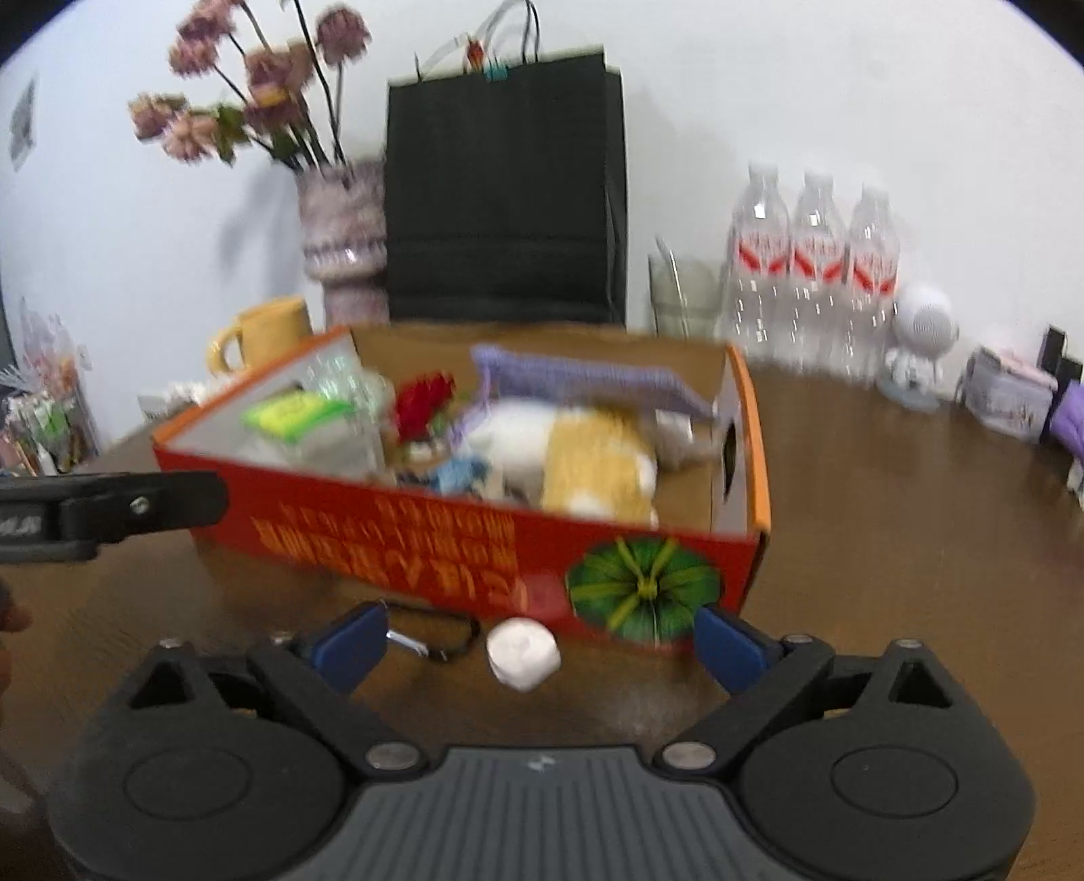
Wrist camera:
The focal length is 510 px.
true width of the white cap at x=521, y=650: 0.029 metres
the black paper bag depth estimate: 0.438 metres
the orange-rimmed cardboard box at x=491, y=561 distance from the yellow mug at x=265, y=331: 0.471 metres
